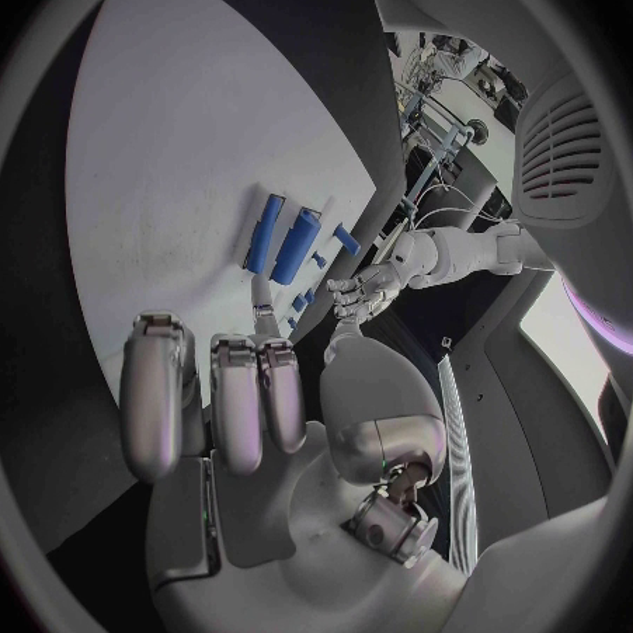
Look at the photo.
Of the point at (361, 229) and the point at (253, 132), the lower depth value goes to the point at (253, 132).
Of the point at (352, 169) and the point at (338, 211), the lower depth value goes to the point at (352, 169).
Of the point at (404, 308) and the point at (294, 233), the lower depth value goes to the point at (294, 233).
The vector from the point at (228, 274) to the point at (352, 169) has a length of 18.0 cm.
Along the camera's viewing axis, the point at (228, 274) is 15.1 cm out.
